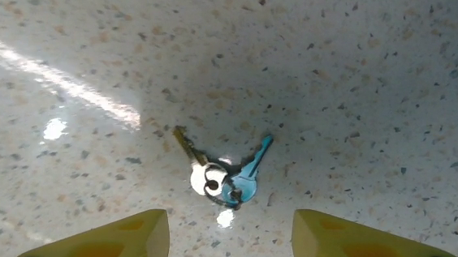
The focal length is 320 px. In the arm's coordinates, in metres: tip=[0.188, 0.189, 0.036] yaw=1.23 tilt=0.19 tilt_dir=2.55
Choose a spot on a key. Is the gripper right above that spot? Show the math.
Key: at (221, 173)
Going straight down, the gripper lands at: (226, 179)
Gap right in the image ~ -0.002 m
Gap up in the image ~ 0.002 m
Image right, in the arm's axes = (cos(yaw), sin(yaw)) = (cos(1.23), sin(1.23)) = (0.334, 0.942)
Image up, in the arm's axes = (-sin(yaw), cos(yaw)) = (-0.942, 0.334)
Move = gap right * image right + gap up * image up = -0.002 * (0.334, 0.942) + 0.002 * (-0.942, 0.334) = (-0.003, -0.001) m
Target = tip + move = (0.188, 0.189) + (-0.003, -0.001) = (0.185, 0.188) m
Length of the move = sqrt((-0.003)**2 + (-0.001)**2) = 0.003 m
Lined up (within 0.02 m)? 0.003 < 0.02, so yes
